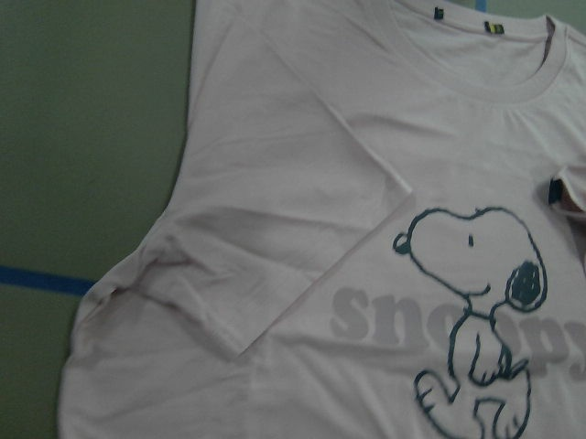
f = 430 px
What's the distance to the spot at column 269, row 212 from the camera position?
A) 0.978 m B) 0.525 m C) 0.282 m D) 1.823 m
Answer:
C) 0.282 m
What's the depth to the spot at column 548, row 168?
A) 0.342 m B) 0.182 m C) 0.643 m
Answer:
A) 0.342 m
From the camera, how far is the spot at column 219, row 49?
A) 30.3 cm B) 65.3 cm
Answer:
A) 30.3 cm
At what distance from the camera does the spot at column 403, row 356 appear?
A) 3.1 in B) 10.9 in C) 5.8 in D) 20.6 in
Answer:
B) 10.9 in
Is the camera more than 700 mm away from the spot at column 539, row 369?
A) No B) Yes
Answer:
A) No
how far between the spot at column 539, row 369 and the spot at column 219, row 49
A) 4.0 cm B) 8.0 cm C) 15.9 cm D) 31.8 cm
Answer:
D) 31.8 cm
